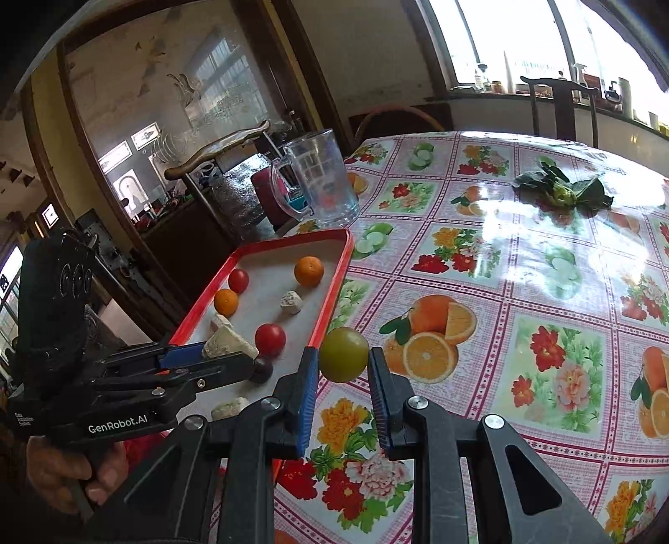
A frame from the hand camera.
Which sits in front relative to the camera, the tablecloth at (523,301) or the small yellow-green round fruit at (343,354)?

small yellow-green round fruit

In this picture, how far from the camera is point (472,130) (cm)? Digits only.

122.8

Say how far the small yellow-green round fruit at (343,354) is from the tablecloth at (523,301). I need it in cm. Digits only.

18.7

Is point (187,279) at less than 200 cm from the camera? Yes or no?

yes

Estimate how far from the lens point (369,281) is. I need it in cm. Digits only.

28.7

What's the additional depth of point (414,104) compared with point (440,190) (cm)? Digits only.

96.3

